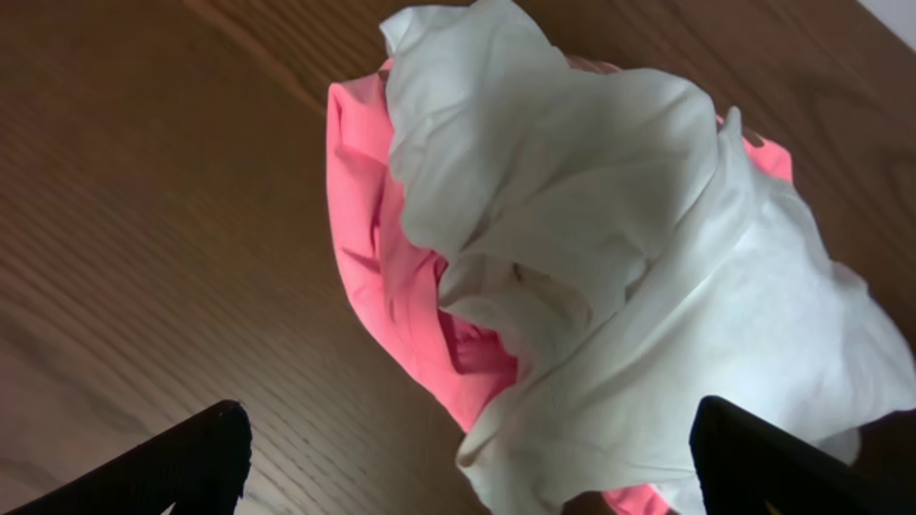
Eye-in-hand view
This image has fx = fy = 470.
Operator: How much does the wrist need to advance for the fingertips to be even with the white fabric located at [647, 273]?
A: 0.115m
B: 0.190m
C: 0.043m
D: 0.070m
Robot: A
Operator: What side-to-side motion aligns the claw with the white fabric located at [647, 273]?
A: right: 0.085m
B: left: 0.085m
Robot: A
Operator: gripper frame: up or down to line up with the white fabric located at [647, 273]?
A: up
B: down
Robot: B
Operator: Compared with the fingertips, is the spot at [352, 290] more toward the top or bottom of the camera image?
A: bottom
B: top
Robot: B
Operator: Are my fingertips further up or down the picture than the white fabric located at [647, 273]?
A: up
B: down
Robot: B
